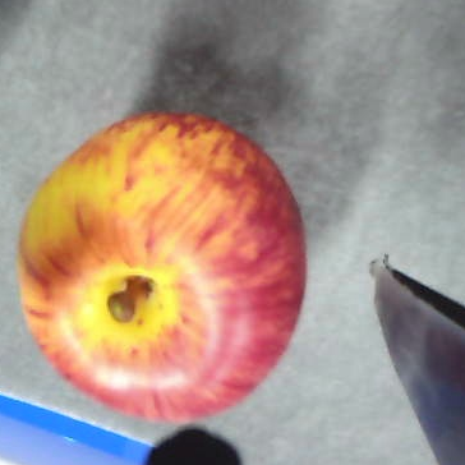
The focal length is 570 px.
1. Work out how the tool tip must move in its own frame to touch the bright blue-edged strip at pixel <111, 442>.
27 mm left, then 101 mm down, then 49 mm forward
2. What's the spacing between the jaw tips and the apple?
19 mm
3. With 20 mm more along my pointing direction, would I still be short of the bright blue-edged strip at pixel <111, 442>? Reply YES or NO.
YES
